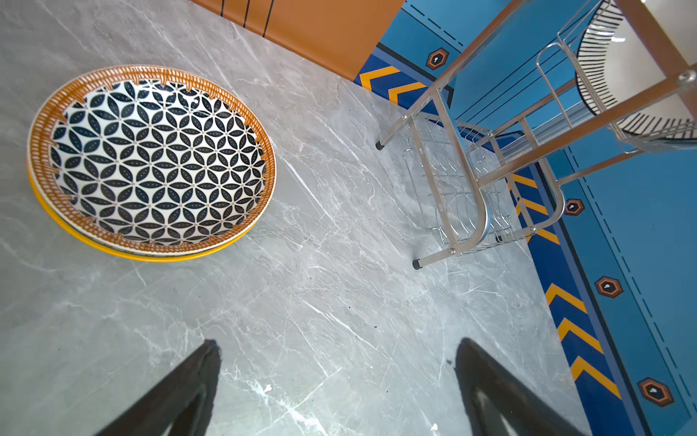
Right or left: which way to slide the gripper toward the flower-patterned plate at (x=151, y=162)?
left
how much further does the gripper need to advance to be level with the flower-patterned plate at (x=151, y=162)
20 cm
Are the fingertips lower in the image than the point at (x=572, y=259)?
yes
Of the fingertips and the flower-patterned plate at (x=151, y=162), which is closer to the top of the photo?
the flower-patterned plate at (x=151, y=162)
